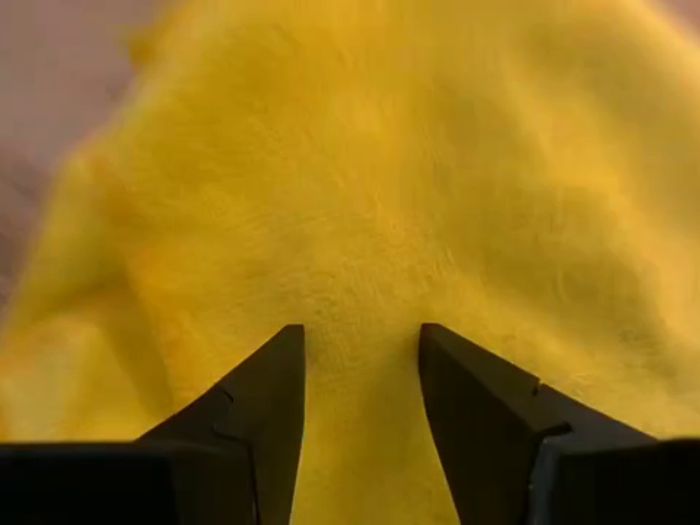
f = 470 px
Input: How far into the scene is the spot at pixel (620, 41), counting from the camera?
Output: Close to 12 cm.
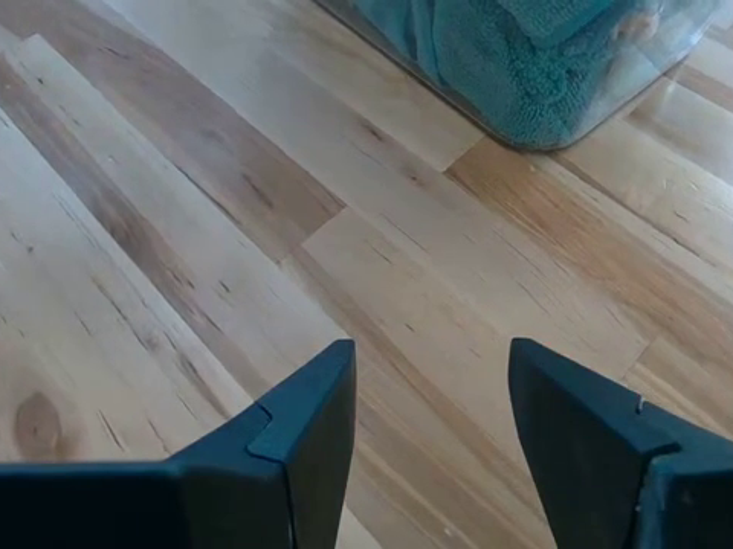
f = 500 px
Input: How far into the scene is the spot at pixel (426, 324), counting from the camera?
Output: Close to 20 cm.
